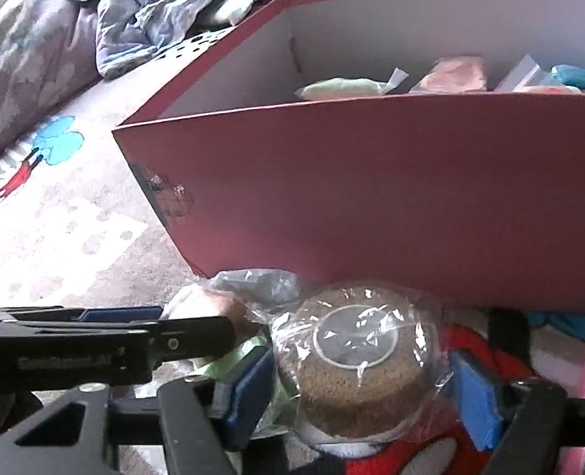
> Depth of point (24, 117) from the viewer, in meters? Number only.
0.678
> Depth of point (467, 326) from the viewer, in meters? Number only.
0.194
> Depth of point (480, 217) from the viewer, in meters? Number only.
0.162
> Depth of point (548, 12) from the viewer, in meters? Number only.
0.257
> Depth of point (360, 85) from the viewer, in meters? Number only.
0.276
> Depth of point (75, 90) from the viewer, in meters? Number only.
0.743
